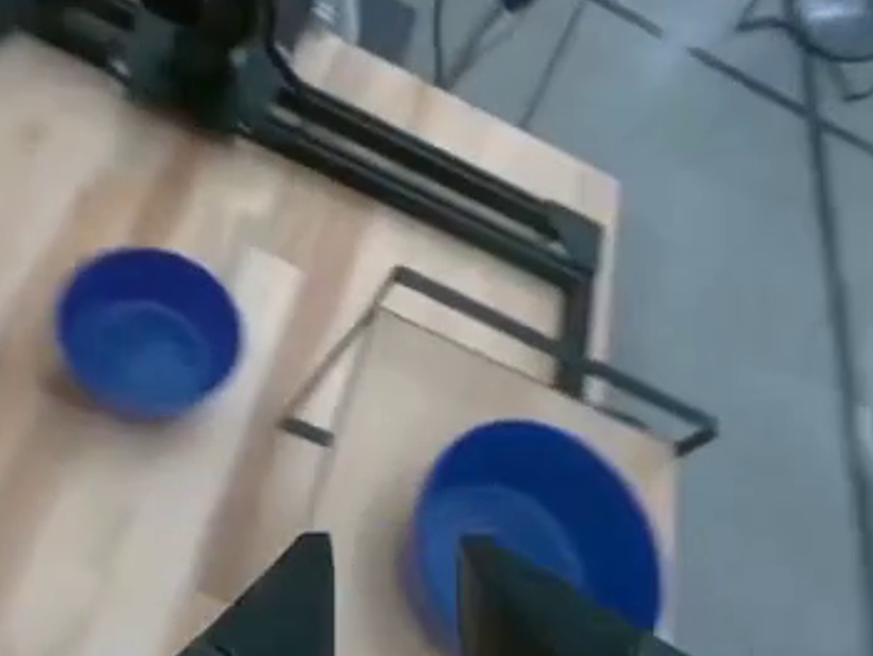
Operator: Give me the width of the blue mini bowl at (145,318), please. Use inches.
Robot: I'd estimate 4.6 inches.
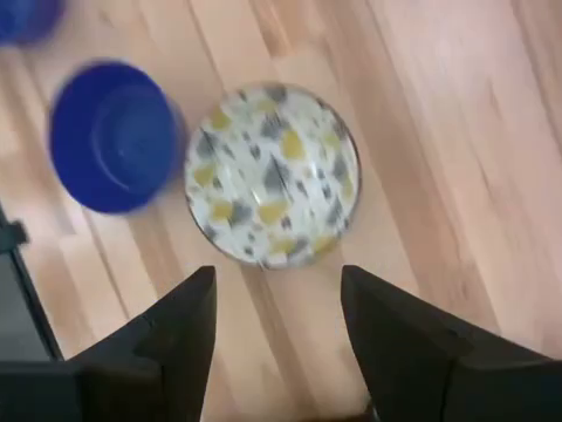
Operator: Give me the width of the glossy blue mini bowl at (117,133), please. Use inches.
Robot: I'd estimate 4.4 inches.
